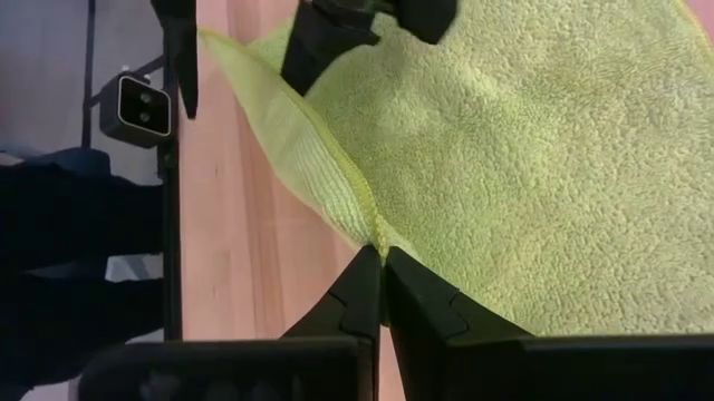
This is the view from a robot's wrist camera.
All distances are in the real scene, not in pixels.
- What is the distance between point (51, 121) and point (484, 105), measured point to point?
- 2604 mm
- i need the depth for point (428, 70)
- 225 mm
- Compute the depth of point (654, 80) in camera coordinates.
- 174 mm
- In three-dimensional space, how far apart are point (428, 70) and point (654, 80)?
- 114 mm
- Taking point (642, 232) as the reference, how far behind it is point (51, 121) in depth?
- 1881 mm
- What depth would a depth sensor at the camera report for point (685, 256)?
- 157 mm
